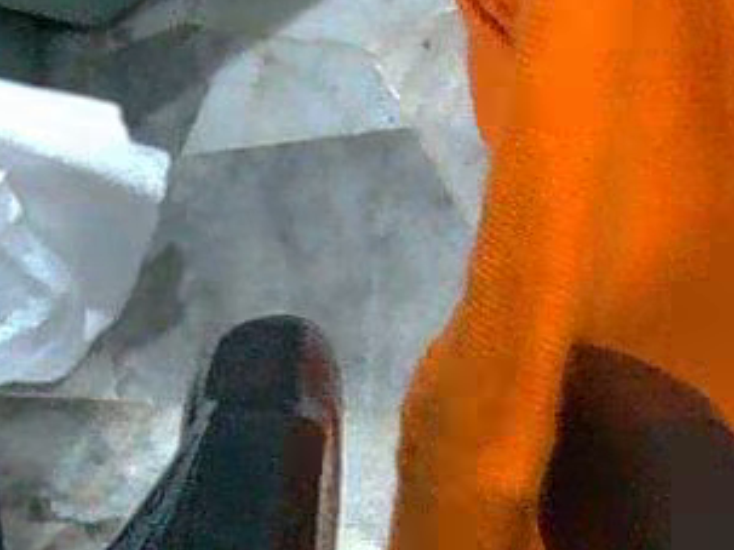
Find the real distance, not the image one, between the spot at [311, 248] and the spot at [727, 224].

Somewhere around 37.5 in.

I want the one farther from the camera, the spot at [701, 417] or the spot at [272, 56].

It would be the spot at [272, 56].

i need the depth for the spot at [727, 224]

I'd estimate 4.2 in.

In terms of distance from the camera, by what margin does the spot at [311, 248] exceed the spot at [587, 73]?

by 38.2 in

